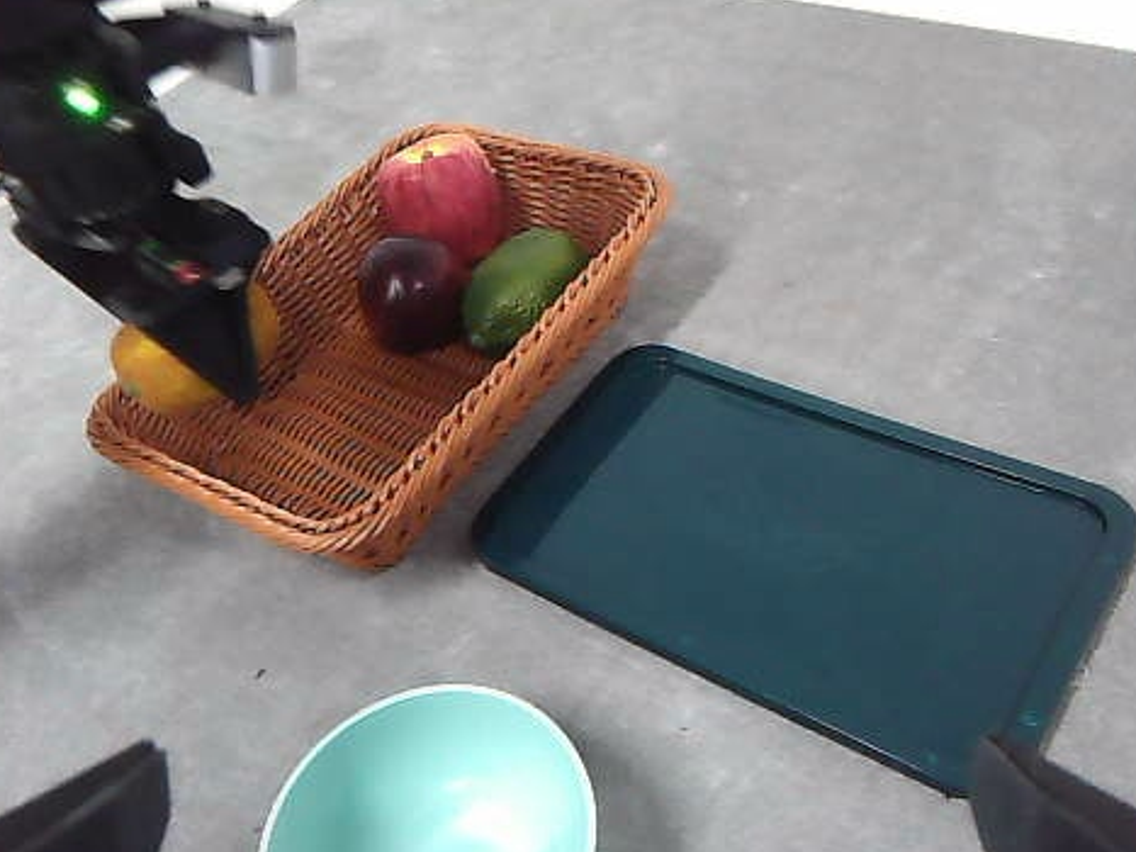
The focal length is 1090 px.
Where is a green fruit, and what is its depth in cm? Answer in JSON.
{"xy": [519, 286], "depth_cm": 55.9}
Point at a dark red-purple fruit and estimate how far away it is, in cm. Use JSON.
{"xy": [409, 286], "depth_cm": 57.2}
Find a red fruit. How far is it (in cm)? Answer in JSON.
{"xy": [441, 186], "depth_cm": 60.3}
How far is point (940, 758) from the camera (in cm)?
41.7
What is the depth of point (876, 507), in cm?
49.9
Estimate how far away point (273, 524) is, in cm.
48.2
